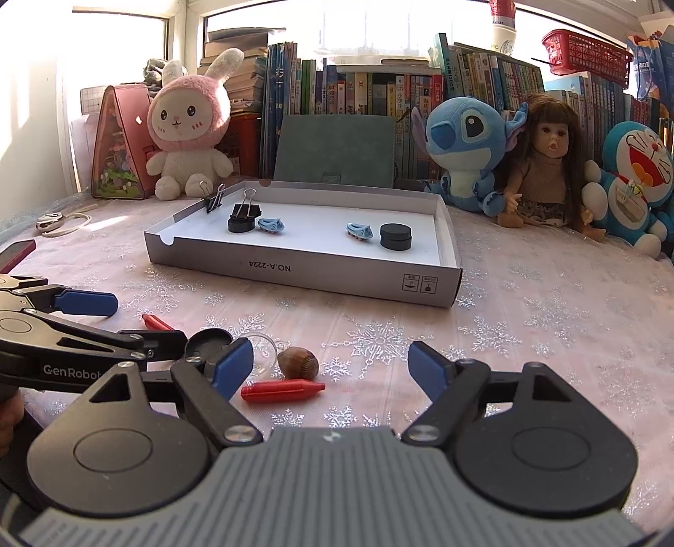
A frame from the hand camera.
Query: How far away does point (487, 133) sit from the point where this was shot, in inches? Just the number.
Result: 15.1
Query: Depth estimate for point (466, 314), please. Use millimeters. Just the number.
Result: 228
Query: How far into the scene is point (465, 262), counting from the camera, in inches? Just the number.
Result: 12.1
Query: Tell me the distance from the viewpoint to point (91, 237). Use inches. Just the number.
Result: 14.0
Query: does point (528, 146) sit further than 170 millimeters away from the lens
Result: yes
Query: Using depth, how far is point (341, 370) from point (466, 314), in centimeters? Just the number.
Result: 11.3
